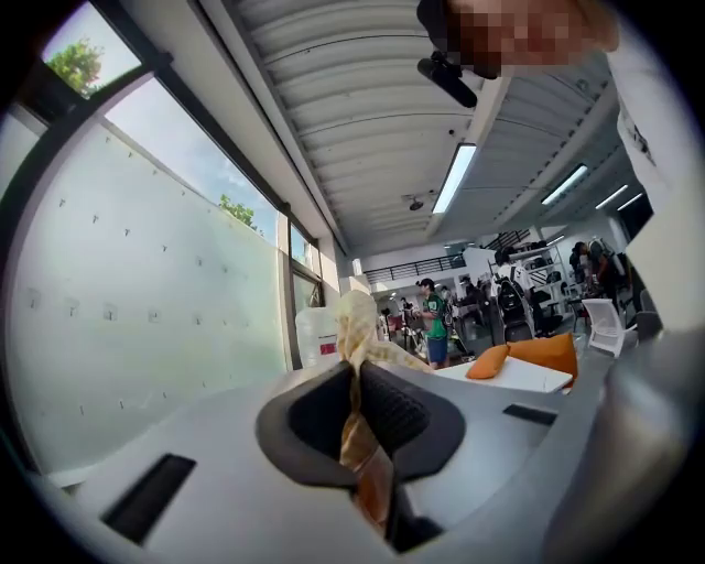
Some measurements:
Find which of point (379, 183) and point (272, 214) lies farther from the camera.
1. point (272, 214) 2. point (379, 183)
2.
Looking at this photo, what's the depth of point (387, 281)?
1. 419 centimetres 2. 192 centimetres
1.
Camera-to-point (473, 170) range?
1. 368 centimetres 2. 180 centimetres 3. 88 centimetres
2.
